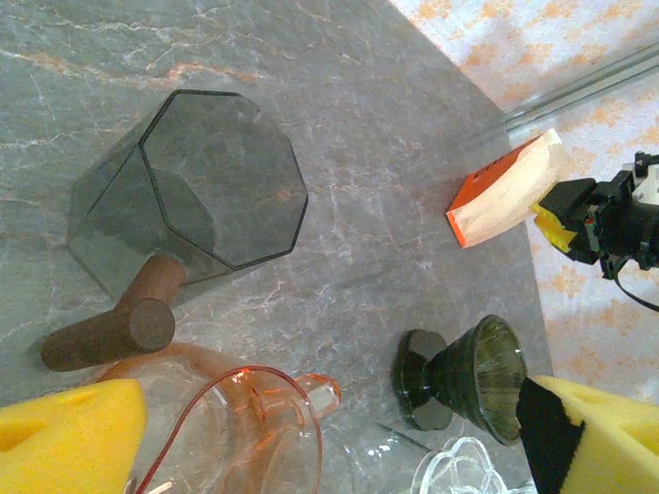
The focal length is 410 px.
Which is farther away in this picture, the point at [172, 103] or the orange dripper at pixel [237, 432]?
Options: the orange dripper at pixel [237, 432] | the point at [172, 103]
the orange dripper at pixel [237, 432]
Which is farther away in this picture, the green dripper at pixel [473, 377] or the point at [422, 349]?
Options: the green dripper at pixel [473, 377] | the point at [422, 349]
the point at [422, 349]
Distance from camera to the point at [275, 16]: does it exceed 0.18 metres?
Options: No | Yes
Yes
